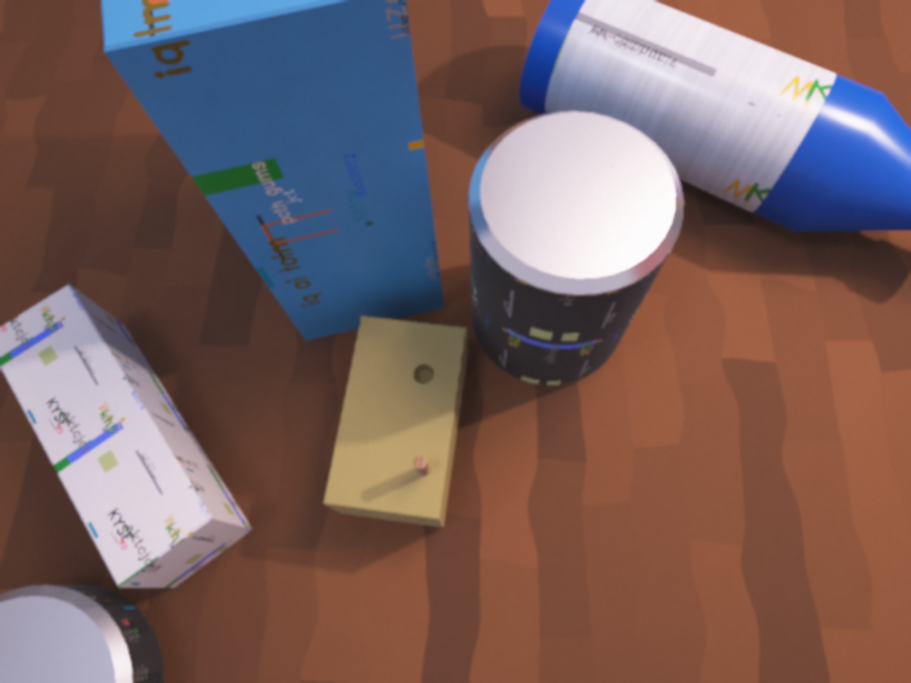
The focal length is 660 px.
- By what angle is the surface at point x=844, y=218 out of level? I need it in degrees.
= 87
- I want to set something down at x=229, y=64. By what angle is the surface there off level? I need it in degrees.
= 90
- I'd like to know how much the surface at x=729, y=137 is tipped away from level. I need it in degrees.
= 54
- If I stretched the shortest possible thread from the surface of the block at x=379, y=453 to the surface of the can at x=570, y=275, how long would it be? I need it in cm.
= 0.7
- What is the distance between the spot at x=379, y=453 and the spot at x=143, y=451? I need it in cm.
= 9.3
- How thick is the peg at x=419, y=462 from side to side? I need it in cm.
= 0.5
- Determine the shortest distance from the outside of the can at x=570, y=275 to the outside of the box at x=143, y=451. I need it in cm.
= 13.3
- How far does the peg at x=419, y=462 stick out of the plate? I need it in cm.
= 1.9
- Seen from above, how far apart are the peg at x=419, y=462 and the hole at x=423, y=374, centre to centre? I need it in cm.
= 4.1
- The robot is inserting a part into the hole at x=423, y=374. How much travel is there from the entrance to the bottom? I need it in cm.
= 0.7
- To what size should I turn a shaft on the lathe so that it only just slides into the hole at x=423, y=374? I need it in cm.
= 0.9
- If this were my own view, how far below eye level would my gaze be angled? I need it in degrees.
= 69
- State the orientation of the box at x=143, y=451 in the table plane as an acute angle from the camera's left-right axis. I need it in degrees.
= 53
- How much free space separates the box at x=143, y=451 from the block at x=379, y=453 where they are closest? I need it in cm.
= 4.0
